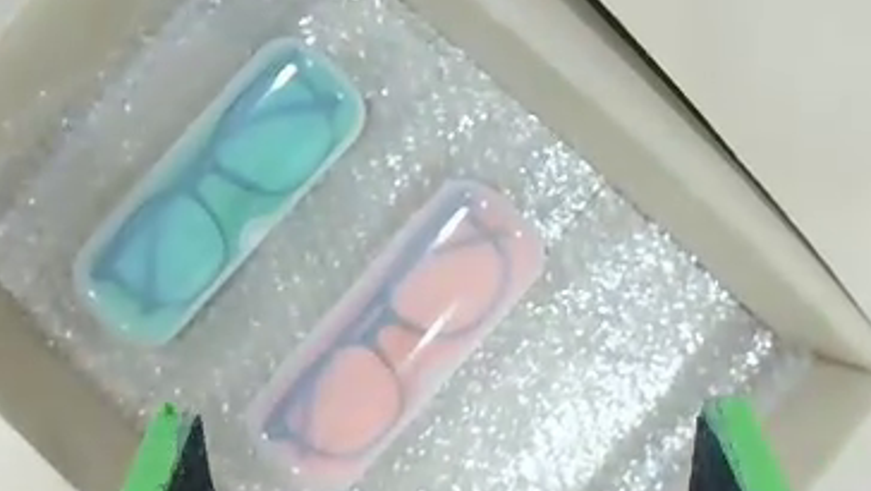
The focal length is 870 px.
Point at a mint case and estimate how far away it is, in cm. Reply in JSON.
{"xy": [223, 195], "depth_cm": 41.7}
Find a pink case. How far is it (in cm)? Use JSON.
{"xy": [398, 338], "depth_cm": 41.4}
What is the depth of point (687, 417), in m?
0.41
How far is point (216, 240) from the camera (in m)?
0.41
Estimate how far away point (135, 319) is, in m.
0.41
